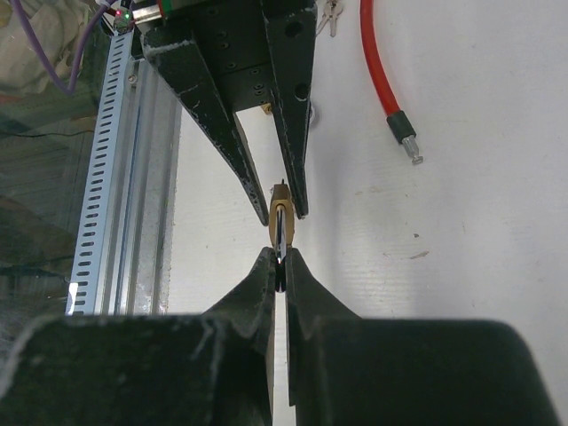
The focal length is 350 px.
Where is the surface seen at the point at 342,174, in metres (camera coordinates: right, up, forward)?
(0.052, 0.037, 0.315)

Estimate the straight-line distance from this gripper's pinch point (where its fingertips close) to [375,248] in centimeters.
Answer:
15.9

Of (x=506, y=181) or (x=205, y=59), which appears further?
(x=506, y=181)

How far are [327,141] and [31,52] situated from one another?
2.775 feet

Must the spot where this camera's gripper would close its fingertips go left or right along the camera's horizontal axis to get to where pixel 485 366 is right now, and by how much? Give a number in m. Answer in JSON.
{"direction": "right", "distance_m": 0.020}

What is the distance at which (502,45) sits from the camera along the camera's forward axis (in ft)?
1.002

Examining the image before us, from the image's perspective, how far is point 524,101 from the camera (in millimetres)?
286

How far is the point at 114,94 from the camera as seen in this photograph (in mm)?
442

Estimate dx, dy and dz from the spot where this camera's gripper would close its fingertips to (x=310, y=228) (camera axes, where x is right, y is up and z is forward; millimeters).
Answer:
(24, 6, 161)

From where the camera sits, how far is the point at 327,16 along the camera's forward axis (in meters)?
0.370

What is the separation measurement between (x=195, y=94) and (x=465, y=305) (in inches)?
9.32

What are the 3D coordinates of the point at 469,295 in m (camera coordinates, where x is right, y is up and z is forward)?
(0.139, -0.061, 0.258)

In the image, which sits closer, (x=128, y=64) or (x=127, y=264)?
(x=127, y=264)

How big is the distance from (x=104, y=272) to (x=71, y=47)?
0.699 meters

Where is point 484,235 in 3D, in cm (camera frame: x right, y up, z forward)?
(15.5, -1.6, 26.7)

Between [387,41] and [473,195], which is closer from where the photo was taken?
[473,195]

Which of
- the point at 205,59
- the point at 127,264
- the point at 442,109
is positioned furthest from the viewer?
the point at 127,264

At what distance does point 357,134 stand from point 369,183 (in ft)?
0.166

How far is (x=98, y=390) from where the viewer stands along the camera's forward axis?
0.030 m

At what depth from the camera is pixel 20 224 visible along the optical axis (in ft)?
2.043

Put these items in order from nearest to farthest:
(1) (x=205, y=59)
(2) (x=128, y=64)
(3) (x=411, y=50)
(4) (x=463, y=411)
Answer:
(4) (x=463, y=411) → (1) (x=205, y=59) → (3) (x=411, y=50) → (2) (x=128, y=64)

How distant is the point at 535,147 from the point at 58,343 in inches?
13.17

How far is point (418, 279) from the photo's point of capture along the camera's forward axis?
272 mm

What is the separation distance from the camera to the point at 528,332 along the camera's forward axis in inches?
9.48

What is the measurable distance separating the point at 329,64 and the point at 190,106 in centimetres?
23.8

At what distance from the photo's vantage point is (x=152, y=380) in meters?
0.031

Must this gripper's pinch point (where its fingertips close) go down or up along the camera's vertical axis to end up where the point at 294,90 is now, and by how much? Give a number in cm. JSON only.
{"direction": "up", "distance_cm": 7.7}
